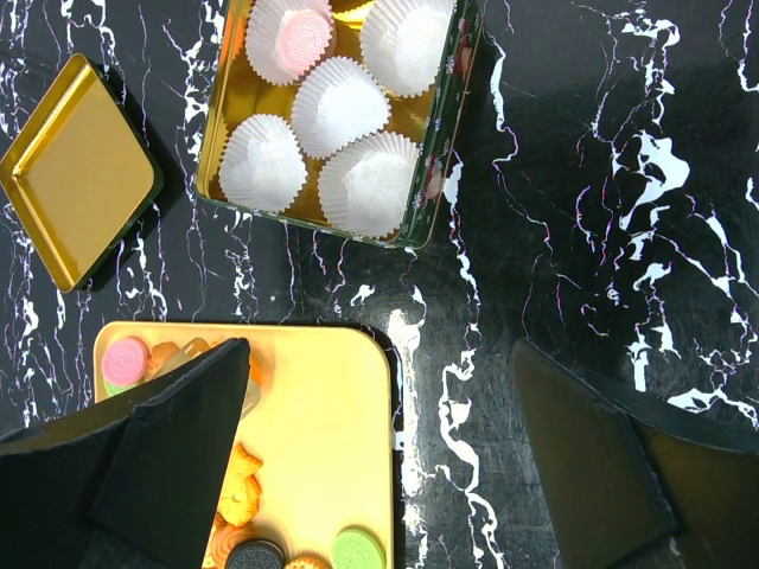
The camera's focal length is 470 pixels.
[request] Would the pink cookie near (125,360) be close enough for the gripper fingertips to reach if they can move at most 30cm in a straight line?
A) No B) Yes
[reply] A) No
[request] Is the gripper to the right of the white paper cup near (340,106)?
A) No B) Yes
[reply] B) Yes
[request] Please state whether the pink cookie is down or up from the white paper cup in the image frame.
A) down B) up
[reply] A) down
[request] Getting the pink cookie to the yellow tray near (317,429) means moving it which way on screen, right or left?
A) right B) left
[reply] A) right
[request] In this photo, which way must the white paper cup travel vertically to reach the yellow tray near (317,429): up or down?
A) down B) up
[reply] A) down
